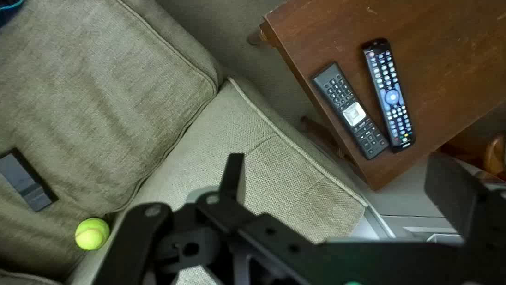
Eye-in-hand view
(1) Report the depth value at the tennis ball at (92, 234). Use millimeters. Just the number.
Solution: 707
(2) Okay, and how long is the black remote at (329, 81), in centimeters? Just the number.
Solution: 18.3
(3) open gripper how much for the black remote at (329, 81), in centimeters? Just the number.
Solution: 4.2
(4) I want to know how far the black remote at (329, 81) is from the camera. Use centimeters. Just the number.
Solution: 57.8
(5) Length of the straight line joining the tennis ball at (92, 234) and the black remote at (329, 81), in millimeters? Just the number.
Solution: 579
